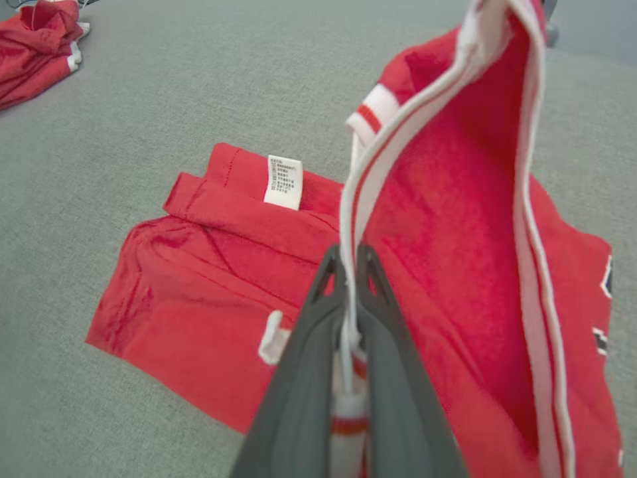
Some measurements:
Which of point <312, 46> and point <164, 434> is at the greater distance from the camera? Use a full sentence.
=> Given point <312, 46> and point <164, 434>, the farther one from the lens is point <312, 46>.
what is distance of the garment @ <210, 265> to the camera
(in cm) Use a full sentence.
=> The garment @ <210, 265> has a depth from the camera of 20.5 cm.
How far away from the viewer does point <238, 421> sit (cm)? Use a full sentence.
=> Relative to the camera, point <238, 421> sits at a depth of 17.6 cm.
